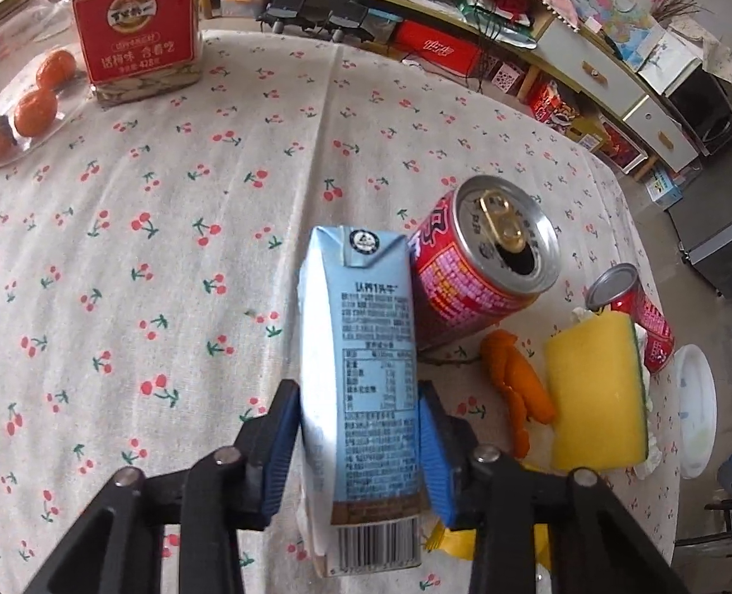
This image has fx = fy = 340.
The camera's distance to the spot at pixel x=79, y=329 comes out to 12.1 cm.
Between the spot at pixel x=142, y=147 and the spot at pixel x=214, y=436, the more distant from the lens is the spot at pixel x=142, y=147.
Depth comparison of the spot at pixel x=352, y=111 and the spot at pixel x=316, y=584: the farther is the spot at pixel x=352, y=111.
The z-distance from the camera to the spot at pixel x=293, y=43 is 24.1 cm.
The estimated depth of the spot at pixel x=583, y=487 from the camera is 6.1 cm.
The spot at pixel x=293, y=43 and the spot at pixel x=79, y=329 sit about 28.0 cm from each other.
